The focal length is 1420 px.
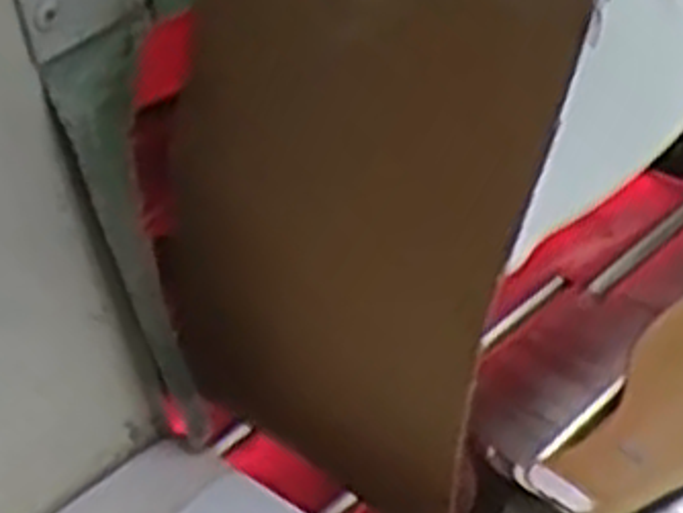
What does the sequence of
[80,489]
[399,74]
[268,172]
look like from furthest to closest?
[80,489], [268,172], [399,74]

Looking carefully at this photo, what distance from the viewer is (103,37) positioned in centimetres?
43.3

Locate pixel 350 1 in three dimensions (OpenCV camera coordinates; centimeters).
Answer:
(0.3, -7.4, 41.4)

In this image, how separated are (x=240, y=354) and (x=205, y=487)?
0.157 feet

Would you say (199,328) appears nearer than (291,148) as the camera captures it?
No

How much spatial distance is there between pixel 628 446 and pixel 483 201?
18.6 cm

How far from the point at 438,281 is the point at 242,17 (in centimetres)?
10.1

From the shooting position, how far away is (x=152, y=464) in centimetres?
50.6

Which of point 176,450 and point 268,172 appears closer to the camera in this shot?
point 268,172

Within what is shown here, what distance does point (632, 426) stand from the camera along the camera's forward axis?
0.561 metres

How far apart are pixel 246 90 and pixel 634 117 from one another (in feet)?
0.437

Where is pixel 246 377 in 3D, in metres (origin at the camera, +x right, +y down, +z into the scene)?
(-0.033, 0.042, 0.493)

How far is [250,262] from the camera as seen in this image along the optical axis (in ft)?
1.551

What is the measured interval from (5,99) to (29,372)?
0.318 ft

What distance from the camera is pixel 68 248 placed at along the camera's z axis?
1.506 ft

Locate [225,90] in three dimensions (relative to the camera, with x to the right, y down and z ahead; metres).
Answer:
(-0.036, -0.052, 0.454)

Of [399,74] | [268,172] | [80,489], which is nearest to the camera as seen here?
[399,74]

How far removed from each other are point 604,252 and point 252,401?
25.0cm

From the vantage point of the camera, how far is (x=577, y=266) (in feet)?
2.206

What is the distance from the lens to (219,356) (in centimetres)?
49.8

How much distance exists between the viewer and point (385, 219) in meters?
0.432

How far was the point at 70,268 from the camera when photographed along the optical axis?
465 millimetres
